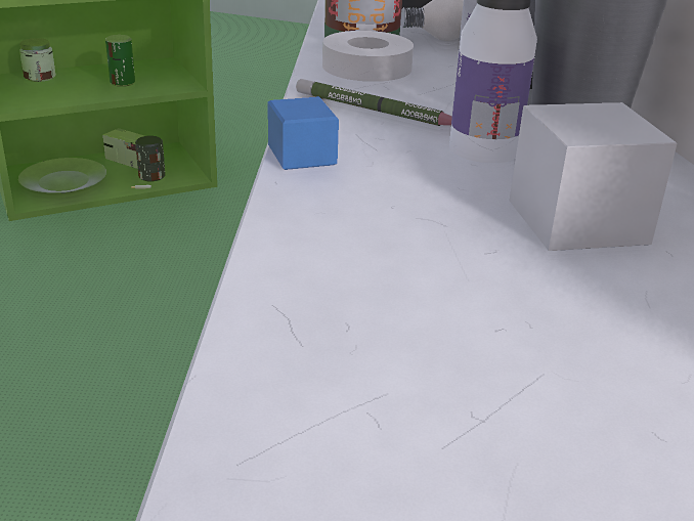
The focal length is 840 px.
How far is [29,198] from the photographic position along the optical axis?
2.209 metres

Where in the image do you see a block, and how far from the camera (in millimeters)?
(590, 175), 387 millimeters

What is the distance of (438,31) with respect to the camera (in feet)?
2.304

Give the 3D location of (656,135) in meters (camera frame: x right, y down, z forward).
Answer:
(0.146, -0.059, 0.394)

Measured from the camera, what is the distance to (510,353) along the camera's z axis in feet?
1.090

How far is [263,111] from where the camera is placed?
9.462ft

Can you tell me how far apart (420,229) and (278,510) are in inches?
7.66

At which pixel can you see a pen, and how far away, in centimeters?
(374, 102), 55.8 centimeters

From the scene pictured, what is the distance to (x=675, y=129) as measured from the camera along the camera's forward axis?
0.520 meters

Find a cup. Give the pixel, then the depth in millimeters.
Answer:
(595,26), 463 millimeters

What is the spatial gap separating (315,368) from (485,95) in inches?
8.90

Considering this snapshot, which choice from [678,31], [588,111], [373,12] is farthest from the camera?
[373,12]

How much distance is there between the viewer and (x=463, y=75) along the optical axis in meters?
0.480

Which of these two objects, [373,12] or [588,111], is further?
[373,12]

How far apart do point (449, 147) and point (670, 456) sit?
0.879ft

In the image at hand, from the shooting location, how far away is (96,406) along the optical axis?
5.036ft

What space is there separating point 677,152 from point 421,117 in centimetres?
16.1

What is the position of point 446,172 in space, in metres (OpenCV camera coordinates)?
(0.058, -0.051, 0.481)

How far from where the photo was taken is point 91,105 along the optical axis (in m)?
2.084
